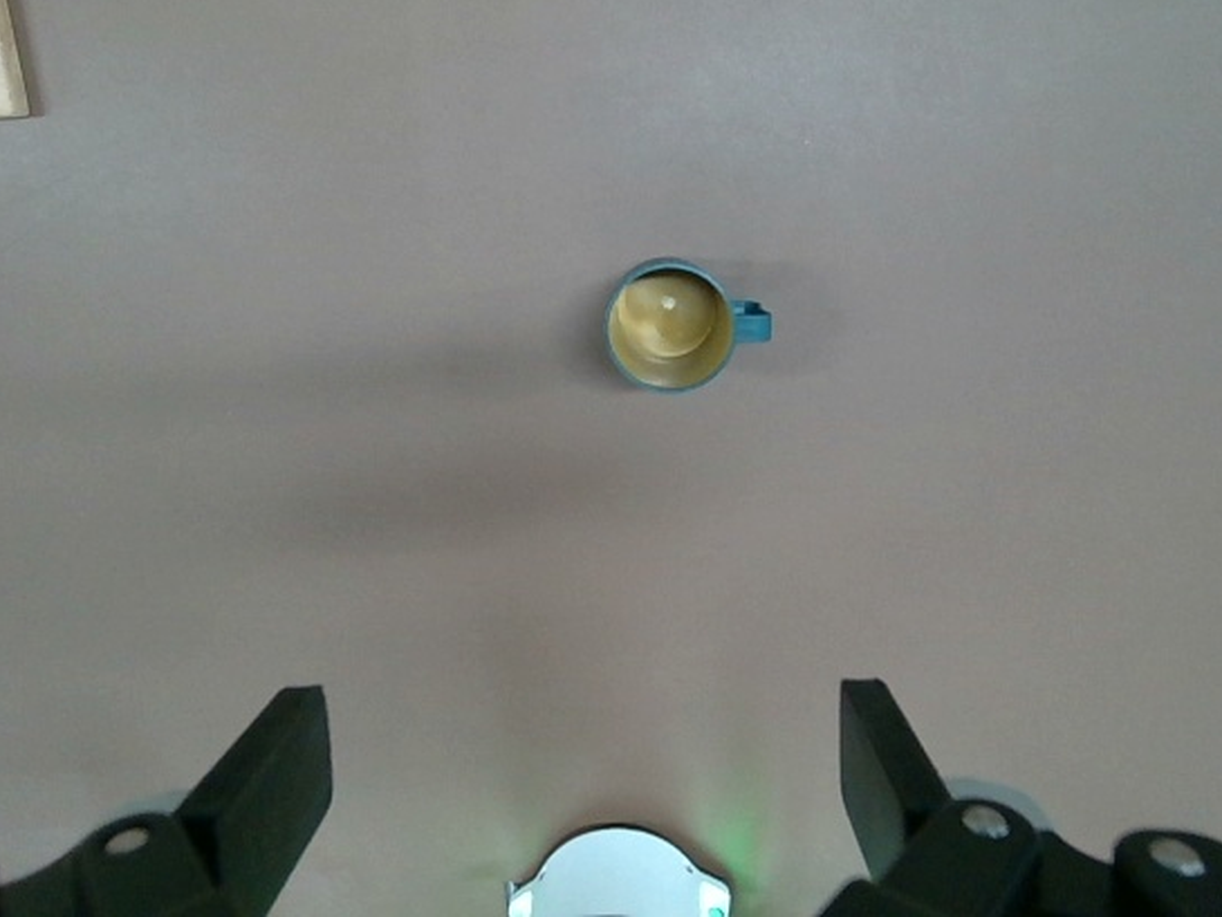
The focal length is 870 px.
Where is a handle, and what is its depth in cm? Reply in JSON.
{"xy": [754, 321], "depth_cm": 60.4}
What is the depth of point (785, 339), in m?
0.634
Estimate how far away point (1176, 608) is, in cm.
67.2
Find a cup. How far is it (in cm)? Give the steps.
Location: (673, 323)
Edge pixels: (616, 292), (725, 362)
Span in the image = sqrt((725 - 616)**2 + (362 - 292)**2) = 130 px
True span ~ 9.5 cm
Depth = focal length * true span / span in the image = 870 * 9.5 / 130 = 63.6 cm
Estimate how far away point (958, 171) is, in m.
0.603
